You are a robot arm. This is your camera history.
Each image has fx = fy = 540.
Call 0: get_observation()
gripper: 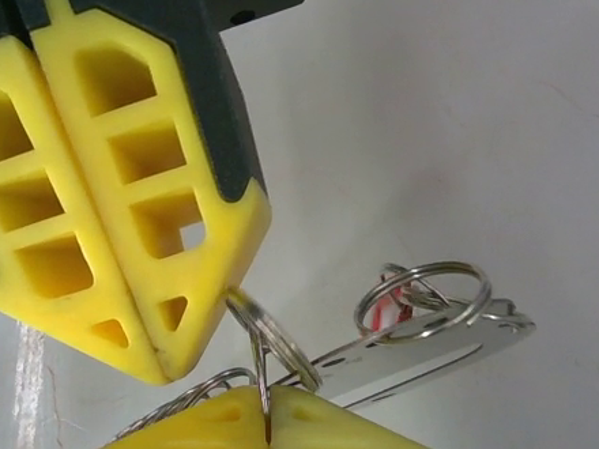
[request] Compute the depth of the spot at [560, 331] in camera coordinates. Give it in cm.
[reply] 27.9 cm.
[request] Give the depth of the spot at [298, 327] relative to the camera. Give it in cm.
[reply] 26.9 cm.
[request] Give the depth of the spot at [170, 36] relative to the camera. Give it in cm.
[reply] 7.8 cm.
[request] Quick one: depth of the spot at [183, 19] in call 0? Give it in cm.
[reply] 7.8 cm.
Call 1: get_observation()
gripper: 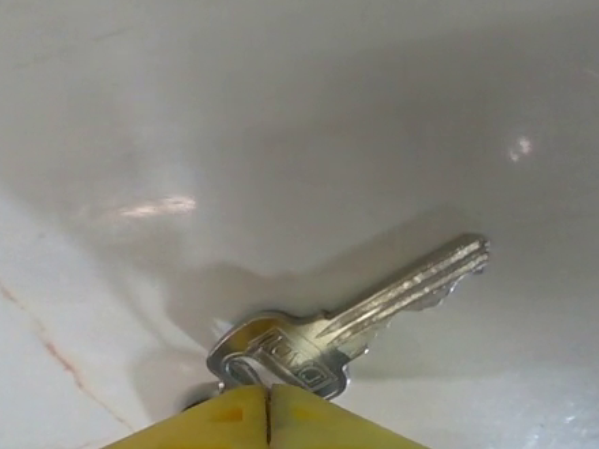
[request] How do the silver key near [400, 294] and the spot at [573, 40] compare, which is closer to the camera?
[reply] The spot at [573, 40].
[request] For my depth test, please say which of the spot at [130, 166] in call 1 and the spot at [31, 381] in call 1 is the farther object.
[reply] The spot at [31, 381] in call 1.
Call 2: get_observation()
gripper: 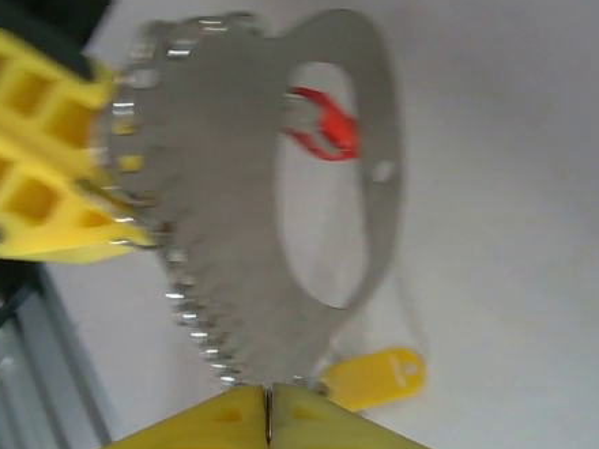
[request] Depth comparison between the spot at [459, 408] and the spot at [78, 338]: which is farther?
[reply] The spot at [78, 338].
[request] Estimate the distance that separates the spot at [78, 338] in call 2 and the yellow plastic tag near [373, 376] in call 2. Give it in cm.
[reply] 20.2 cm.
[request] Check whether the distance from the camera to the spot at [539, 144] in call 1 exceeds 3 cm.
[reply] Yes.
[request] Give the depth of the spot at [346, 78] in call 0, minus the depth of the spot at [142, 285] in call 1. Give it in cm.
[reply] 24.7 cm.
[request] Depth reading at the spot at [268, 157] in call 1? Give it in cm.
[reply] 7.9 cm.
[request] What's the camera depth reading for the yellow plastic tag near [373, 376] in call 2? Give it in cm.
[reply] 24.6 cm.
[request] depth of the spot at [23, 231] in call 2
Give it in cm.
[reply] 11.8 cm.
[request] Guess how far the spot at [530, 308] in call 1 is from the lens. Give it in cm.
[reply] 9.0 cm.
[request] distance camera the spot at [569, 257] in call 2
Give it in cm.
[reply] 23.2 cm.
